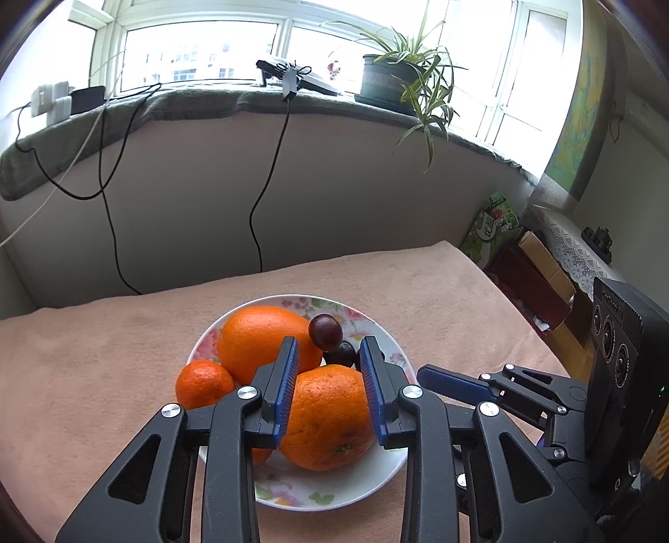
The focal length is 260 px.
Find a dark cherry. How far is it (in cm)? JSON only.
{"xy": [326, 334], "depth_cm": 15.7}
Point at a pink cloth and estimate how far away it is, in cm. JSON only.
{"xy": [124, 353], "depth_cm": 17.5}
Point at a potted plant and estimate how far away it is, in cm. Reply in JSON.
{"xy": [409, 70], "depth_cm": 31.9}
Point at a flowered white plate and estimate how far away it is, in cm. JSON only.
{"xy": [284, 485], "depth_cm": 12.3}
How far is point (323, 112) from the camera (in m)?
0.325
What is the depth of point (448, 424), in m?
0.062
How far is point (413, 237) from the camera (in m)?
0.628
